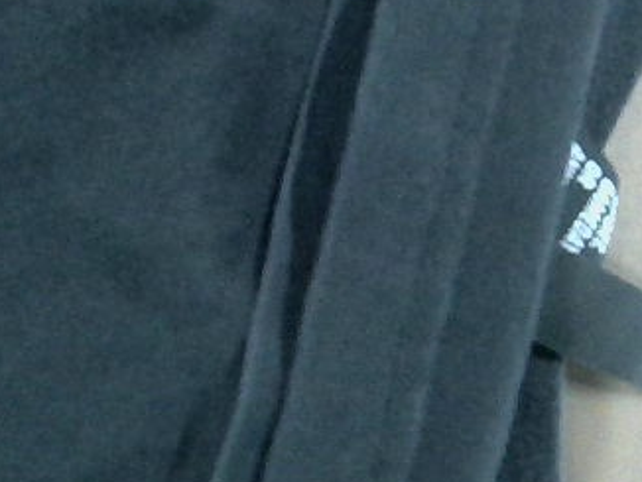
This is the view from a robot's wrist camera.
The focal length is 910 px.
Does point (180, 115) lie beyond 0.3 m of the camera? Return a boolean.
=> false
i need the depth for the small black label
Answer in meters. Round it. Leave out the unit.
=> 0.16
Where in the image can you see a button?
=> button not found
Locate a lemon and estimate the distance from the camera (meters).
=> lemon not found
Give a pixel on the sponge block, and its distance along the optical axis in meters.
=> no sponge block visible
